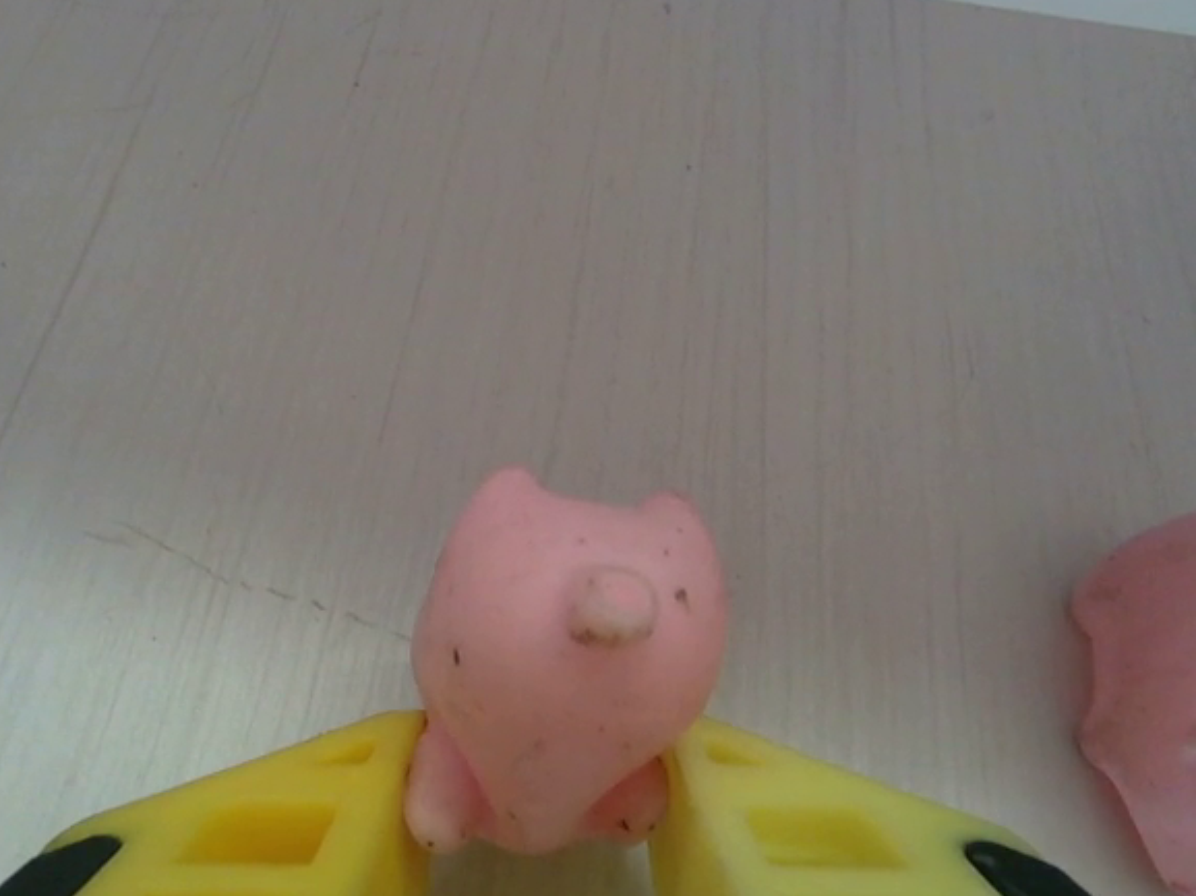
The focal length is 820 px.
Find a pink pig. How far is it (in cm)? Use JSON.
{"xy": [565, 669], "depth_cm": 6.4}
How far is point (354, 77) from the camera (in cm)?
14.9
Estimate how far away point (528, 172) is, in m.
0.14
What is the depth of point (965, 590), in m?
0.12
